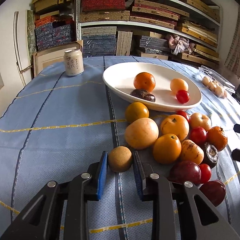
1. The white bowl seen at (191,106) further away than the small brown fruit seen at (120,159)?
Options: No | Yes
Yes
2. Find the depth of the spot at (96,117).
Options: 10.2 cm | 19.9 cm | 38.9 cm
19.9 cm
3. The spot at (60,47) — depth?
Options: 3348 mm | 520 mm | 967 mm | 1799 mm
967 mm
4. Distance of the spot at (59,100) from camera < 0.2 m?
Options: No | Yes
No
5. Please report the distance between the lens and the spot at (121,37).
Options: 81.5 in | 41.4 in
41.4 in
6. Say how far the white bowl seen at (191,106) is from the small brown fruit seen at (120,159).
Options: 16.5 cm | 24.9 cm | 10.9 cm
16.5 cm
